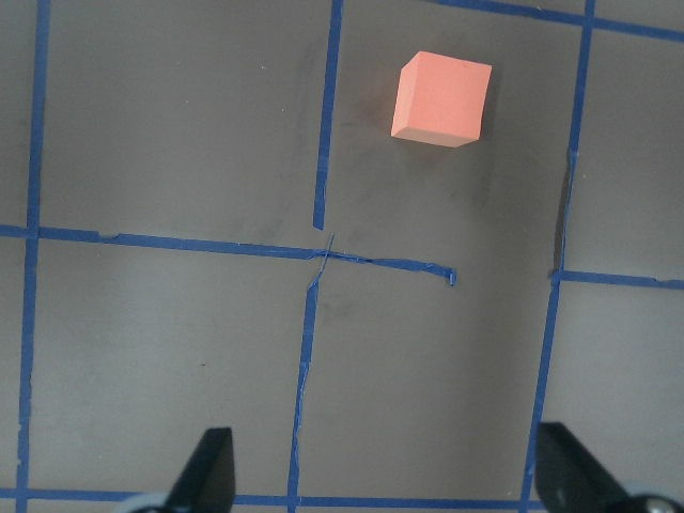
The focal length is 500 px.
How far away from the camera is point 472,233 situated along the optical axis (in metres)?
0.47

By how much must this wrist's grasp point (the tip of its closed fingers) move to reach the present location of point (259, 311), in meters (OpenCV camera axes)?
(-0.090, -0.009, 0.295)

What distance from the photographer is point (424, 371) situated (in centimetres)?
48.1

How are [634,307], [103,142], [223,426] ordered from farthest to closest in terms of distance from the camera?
1. [634,307]
2. [223,426]
3. [103,142]

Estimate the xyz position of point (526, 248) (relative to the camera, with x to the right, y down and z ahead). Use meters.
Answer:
(0.177, -0.010, 0.479)

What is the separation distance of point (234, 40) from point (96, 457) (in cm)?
39.5

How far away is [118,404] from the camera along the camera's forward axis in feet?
1.48

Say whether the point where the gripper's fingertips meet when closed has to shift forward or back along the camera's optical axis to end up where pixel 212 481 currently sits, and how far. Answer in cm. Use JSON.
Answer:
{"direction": "back", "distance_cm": 3.7}

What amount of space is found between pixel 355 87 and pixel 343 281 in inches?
6.94

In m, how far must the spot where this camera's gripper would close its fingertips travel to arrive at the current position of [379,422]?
0.34

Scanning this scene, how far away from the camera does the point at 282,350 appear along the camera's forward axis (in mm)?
462

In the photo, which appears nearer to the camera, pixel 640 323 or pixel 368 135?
pixel 368 135

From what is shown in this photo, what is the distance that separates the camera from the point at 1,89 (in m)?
0.41

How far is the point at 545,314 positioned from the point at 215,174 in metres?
0.34

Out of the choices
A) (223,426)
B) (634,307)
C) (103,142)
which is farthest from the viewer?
(634,307)

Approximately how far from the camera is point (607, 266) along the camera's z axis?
49.1cm

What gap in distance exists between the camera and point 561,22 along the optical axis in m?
0.46

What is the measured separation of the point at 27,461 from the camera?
446 mm

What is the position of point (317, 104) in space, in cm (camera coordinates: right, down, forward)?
(-2.3, -13.7, 44.2)

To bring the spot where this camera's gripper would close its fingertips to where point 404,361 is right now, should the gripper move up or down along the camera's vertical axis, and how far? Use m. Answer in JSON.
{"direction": "down", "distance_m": 0.042}

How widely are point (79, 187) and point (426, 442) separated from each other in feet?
1.31

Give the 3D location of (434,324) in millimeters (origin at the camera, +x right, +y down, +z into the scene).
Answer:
(87, 63, 477)

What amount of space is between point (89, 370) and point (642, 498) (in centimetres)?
45.0

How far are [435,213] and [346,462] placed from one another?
0.835 ft

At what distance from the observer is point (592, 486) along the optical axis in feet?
0.36
